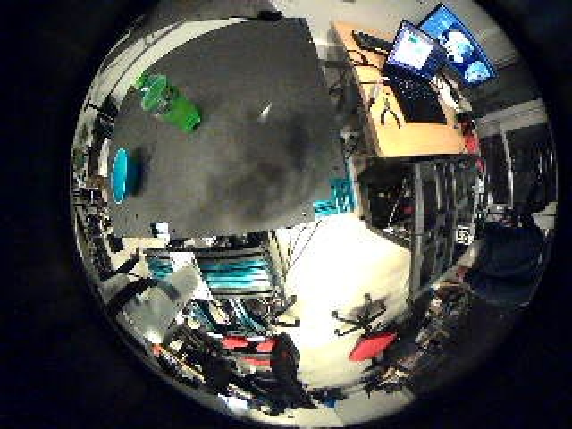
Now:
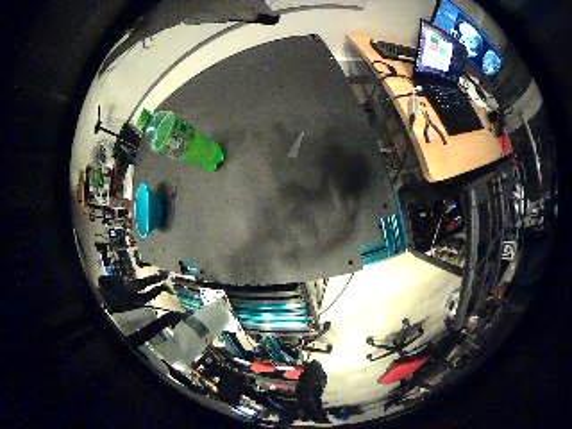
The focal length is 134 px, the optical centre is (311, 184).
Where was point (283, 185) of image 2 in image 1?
[250, 146]
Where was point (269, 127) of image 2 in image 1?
[244, 96]
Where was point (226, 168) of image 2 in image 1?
[201, 130]
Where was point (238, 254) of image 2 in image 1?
[205, 210]
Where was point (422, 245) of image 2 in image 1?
[380, 223]
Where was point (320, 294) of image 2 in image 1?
[286, 267]
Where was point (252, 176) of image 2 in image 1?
[224, 137]
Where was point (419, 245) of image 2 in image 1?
[377, 222]
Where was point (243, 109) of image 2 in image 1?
[222, 79]
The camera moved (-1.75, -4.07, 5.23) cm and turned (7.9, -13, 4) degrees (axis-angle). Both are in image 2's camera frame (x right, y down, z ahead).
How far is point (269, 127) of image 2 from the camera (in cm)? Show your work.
Same point in image 1: (244, 96)
Lens distortion: too large to triangulate
Depth: about 30.4 cm
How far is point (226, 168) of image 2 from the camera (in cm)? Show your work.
Same point in image 1: (201, 130)
Lens distortion: too large to triangulate
Depth: about 29.1 cm
